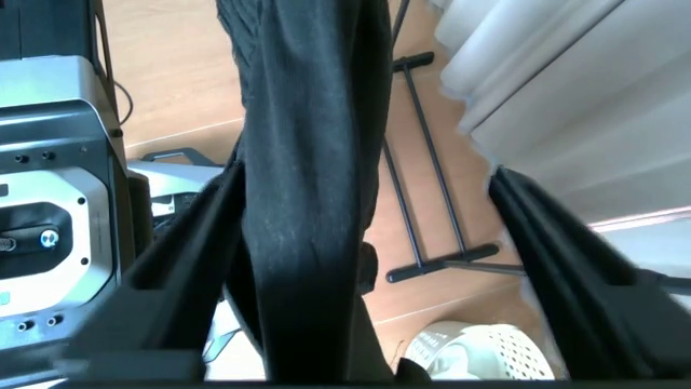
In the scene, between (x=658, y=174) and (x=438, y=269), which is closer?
(x=658, y=174)

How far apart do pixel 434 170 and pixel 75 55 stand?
3.725 ft

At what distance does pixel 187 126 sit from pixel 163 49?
0.336 m

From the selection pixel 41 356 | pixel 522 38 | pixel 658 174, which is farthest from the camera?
pixel 522 38

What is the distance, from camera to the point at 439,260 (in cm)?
123.6

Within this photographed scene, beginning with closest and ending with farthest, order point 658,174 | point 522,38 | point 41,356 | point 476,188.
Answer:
1. point 41,356
2. point 658,174
3. point 522,38
4. point 476,188

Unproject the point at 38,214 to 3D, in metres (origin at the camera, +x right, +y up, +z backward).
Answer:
(-0.324, -0.018, -0.360)

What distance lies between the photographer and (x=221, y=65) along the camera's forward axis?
1.339 m

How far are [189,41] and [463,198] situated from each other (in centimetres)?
122.6

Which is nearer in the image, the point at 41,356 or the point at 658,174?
the point at 41,356

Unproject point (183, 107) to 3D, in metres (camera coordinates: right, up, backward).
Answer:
(-0.611, 0.342, -1.305)

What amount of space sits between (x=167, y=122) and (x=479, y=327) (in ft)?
4.149

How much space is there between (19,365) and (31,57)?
0.321 meters

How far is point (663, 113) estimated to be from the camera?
2.038 ft

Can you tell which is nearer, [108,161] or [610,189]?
[108,161]

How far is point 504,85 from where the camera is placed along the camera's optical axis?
1020 millimetres

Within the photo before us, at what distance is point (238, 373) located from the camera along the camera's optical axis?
115.5 cm

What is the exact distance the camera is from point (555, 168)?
3.162 feet

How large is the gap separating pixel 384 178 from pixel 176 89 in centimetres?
86.7

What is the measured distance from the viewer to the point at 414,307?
4.059ft

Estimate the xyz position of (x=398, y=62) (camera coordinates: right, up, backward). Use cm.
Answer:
(21.6, 52.7, -134.1)

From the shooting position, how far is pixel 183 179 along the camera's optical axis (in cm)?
104.1

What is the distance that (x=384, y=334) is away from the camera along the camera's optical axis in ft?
3.990
